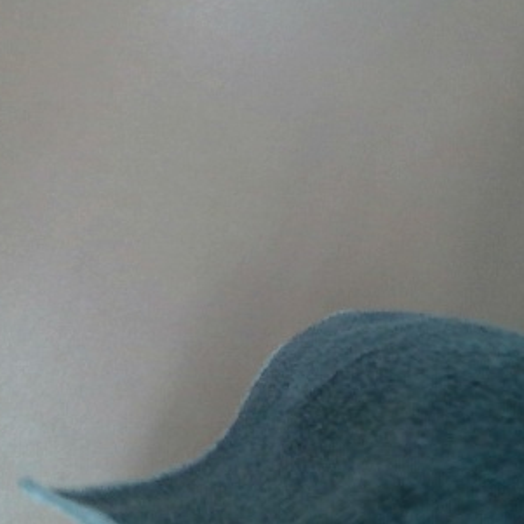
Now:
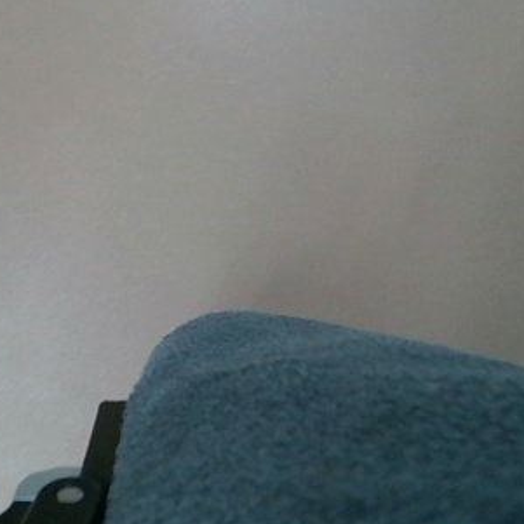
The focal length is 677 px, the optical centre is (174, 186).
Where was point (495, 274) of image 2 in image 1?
[478, 306]
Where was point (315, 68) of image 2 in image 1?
[295, 102]
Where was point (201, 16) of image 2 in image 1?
[180, 52]
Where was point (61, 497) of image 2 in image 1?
on the gripper
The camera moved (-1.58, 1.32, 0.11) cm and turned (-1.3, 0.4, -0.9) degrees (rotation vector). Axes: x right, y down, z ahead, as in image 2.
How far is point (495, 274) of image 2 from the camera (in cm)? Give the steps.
In image 1: (478, 306)
Lens distortion: small
With the camera's turn undone = (478, 306) rotated by (1.3, -0.4, 0.9) degrees = (469, 295)
Shift in x = 469 - 495 = -26 px
Pixels from centre = 469 - 174 = 295 px
Depth = (focal length * move right - pixels from centre * move ahead) / shift = (677 * (-1.58) - 295 * 0.11) / (-26) = (-1069.66 - 32.45) / (-26) = -1102.11 / (-26) = 42.4 cm
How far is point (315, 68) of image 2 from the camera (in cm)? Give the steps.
In image 1: (295, 102)
Lens distortion: small
With the camera's turn undone = (295, 102) rotated by (1.3, -0.4, 0.9) degrees = (292, 88)
Shift in x = 292 - 315 = -23 px
Pixels from centre = 292 - 174 = 118 px
Depth = (focal length * move right - pixels from centre * move ahead) / shift = (677 * (-1.58) - 118 * 0.11) / (-23) = (-1069.66 - 12.98) / (-23) = -1082.64 / (-23) = 47.1 cm
